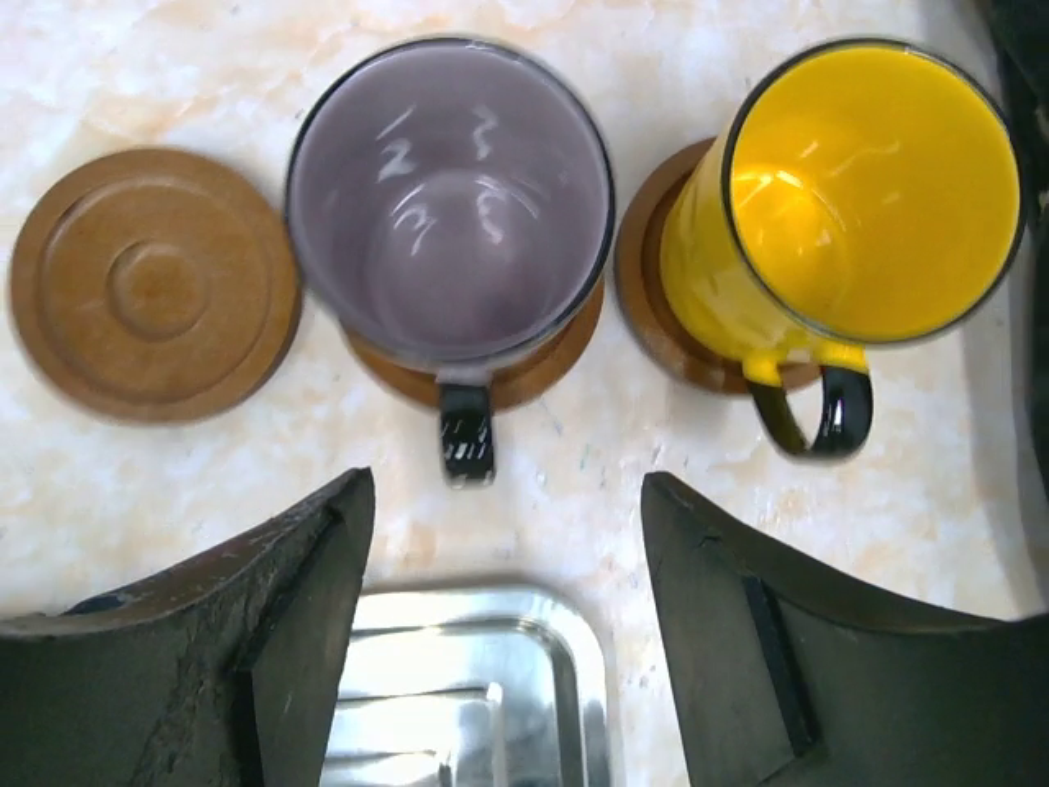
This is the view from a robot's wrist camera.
Input: Quick one: is the grey cup near x=453, y=195 under 2 inches wide? Return a boolean.
Output: False
Input: Could you tell me how far apart the grey cup near x=453, y=195 and the brown wooden coaster near x=158, y=295 really are? Answer in inches. Round it. Number only.
Output: 5
Input: Distance from the metal tray near x=471, y=687 to the dark wooden coaster near x=533, y=376? Answer in inches. Round it. Number only.
Output: 5
